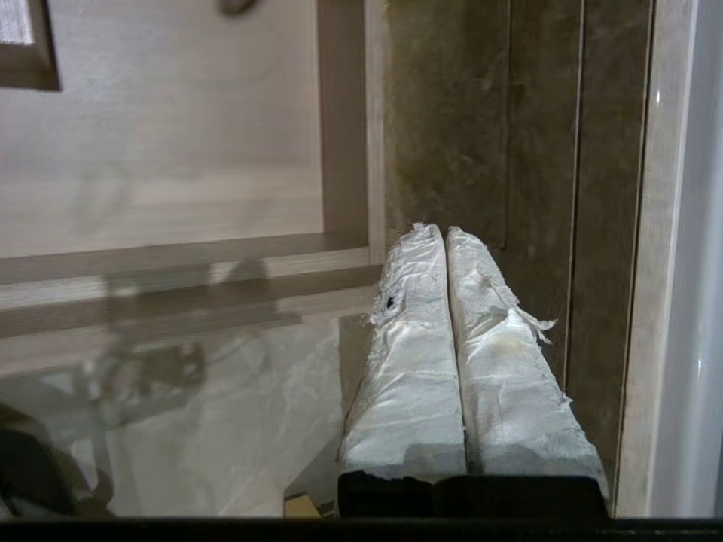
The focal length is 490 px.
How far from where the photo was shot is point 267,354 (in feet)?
2.760

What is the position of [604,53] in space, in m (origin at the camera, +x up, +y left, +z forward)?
(0.164, -0.184, 0.351)

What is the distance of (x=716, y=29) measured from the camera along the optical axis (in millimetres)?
314

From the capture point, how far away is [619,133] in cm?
34.7

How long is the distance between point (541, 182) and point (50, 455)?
75.8 cm

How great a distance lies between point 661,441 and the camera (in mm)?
394

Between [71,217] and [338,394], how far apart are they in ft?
1.881

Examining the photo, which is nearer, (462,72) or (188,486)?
(462,72)

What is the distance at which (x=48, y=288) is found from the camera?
1.230 ft

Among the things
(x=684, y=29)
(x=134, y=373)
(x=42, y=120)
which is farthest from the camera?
(x=134, y=373)

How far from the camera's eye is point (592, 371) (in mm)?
402

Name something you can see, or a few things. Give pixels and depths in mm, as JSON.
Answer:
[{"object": "dark tile wall", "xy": [489, 150], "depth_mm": 481}]

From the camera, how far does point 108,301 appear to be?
1.230ft

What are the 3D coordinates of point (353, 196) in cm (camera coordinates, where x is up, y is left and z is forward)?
(7.7, 0.7, 50.2)

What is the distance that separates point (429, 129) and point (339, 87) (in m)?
0.127

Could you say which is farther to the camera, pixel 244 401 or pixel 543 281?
pixel 244 401

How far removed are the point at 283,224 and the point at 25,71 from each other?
0.859ft

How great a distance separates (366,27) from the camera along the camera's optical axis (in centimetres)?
43.8
